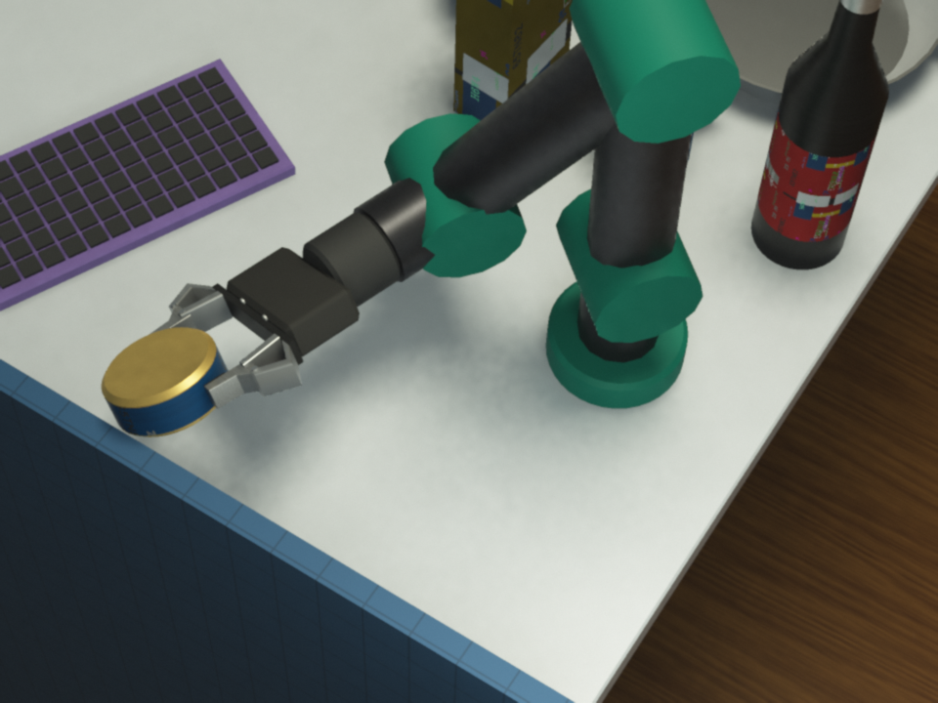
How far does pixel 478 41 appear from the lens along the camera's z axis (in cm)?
167.0

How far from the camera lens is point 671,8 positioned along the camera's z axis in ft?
4.26

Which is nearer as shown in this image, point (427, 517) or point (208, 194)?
point (427, 517)

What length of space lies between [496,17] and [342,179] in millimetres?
197

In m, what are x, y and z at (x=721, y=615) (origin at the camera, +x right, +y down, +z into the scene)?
(0.296, 0.310, 2.494)

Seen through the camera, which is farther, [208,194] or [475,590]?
[208,194]

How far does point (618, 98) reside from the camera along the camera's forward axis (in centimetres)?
129.7

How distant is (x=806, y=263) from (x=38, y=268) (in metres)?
0.60

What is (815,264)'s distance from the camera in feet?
5.54

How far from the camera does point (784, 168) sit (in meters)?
1.60

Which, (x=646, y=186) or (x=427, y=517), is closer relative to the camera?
(x=646, y=186)

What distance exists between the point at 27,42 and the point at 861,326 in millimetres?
1282

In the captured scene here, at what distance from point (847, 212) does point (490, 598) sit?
412mm

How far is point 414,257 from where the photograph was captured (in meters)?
1.52

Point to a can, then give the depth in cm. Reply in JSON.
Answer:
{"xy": [162, 382], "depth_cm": 144.7}

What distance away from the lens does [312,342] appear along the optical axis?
4.839 ft

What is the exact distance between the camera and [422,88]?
1781 millimetres

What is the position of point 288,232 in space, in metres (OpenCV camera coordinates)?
(-0.144, -0.095, 1.701)
